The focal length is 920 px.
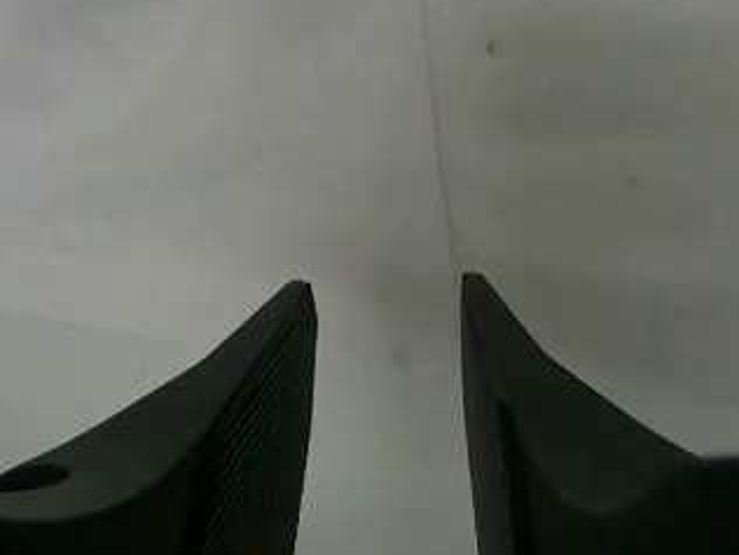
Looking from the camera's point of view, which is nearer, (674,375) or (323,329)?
(674,375)

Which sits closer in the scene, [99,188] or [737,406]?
[737,406]

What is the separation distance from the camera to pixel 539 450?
0.268ft

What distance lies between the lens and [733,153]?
0.14m

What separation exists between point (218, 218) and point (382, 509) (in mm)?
72

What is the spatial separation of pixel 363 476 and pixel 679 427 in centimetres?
7.1

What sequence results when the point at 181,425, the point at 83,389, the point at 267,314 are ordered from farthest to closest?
1. the point at 83,389
2. the point at 267,314
3. the point at 181,425

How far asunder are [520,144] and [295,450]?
0.07 meters

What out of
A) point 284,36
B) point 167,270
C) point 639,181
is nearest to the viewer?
point 639,181

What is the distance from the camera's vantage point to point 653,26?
143 millimetres

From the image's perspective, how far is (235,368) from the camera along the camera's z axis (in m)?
0.11

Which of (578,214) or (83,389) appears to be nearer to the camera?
(578,214)

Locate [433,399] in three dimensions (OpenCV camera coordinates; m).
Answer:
(0.013, 0.024, 0.189)

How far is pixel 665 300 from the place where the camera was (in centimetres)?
15.9

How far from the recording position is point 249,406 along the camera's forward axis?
3.84 inches

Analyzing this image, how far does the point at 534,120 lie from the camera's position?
15.9 centimetres

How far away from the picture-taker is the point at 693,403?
0.16 meters

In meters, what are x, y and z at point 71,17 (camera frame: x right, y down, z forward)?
(-0.066, -0.057, 0.200)

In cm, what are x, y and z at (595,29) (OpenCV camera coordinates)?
(3.7, -4.1, 14.8)

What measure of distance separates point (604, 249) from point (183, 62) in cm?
9.4

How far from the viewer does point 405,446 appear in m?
0.20

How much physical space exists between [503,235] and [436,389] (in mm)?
37

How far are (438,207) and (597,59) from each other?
42 millimetres
